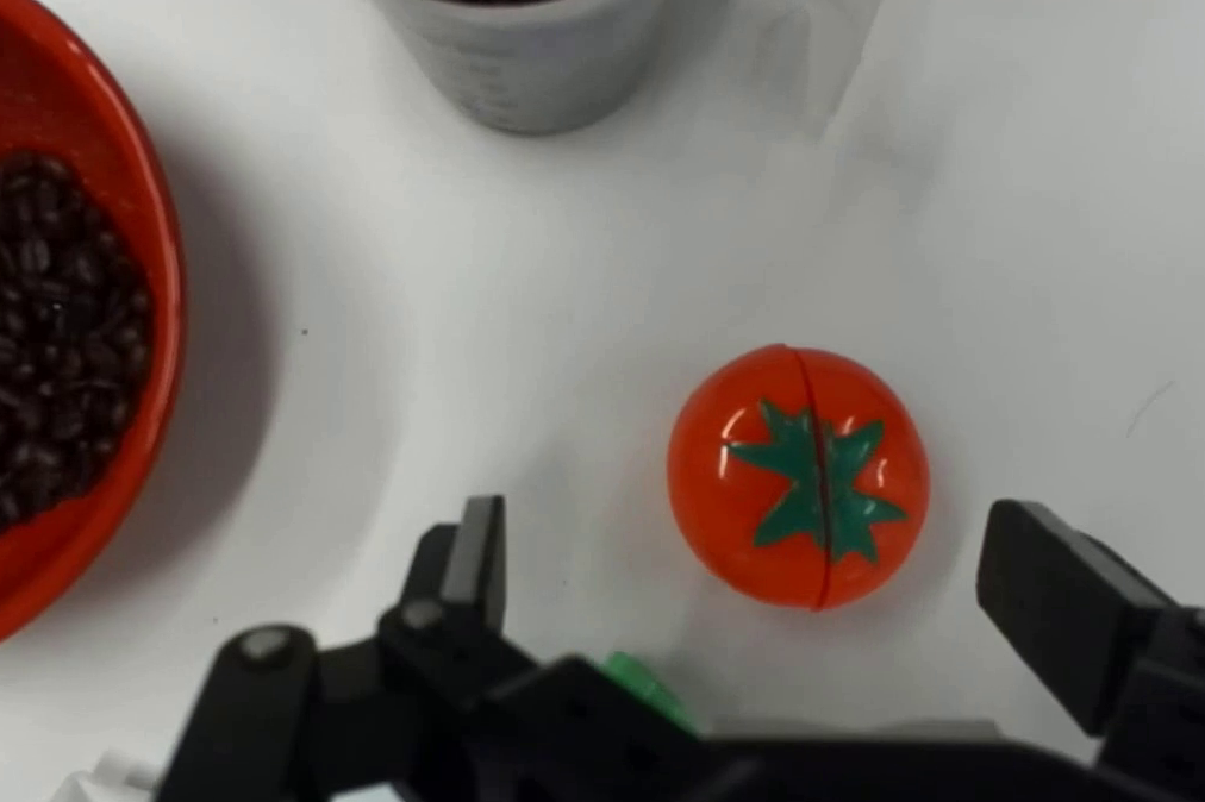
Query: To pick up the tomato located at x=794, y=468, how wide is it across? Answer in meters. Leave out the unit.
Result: 0.056
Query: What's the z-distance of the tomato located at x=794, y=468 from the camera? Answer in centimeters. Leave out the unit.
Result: 18.4
